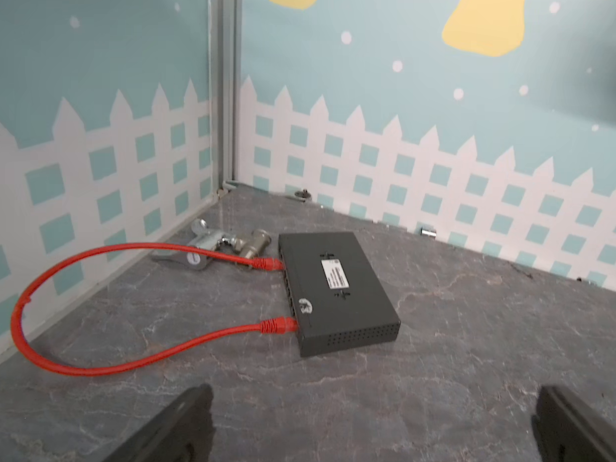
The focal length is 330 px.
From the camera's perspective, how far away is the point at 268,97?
1.754 ft

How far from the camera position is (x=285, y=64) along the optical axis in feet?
1.655

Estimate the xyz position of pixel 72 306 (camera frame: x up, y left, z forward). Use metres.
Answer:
(-0.065, 0.212, 0.360)

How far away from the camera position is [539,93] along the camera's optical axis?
1.343ft

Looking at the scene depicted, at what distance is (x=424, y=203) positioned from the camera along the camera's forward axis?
53.1 cm

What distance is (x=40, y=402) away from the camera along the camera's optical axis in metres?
0.282

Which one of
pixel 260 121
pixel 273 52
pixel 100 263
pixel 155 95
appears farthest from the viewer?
pixel 260 121

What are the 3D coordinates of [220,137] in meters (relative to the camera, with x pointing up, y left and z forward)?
(0.141, 0.132, 0.562)

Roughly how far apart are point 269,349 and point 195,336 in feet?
0.222

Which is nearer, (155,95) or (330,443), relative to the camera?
(330,443)

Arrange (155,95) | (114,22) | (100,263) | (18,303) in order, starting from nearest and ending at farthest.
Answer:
(18,303)
(114,22)
(100,263)
(155,95)

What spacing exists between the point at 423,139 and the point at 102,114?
0.396 meters

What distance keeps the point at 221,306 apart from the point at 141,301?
75 millimetres

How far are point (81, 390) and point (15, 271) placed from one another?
126mm

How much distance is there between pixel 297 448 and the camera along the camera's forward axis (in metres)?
0.257

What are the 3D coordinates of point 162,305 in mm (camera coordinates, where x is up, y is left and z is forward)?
(-68, 139, 366)

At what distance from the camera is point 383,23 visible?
0.438 meters

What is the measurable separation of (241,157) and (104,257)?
266 mm

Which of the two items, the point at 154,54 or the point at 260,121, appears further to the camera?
the point at 260,121

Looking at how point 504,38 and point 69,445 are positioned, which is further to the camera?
point 504,38

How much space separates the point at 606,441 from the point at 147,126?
0.477m

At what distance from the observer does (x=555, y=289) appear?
0.441 metres

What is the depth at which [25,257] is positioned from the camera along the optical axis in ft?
1.142
